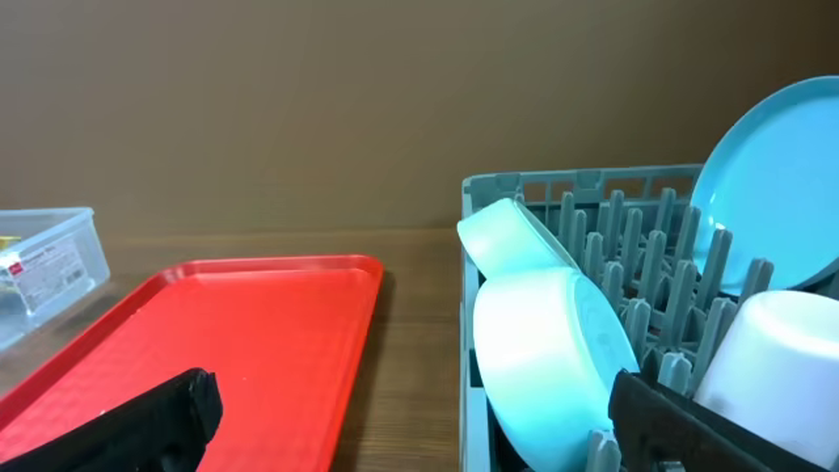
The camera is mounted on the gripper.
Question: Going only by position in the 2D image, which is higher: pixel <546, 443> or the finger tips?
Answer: The finger tips are higher in the 2D image.

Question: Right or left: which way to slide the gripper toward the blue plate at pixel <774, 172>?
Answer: I'd say right.

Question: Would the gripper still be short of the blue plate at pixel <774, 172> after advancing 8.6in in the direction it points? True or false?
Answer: true

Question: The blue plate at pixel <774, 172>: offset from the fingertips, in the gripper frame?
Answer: It's 12.7in to the right, 1.4in down and 11.8in forward in the gripper's frame.

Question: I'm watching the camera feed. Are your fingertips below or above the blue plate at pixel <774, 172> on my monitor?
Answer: The fingertips appear below the blue plate at pixel <774, 172> in the photo.

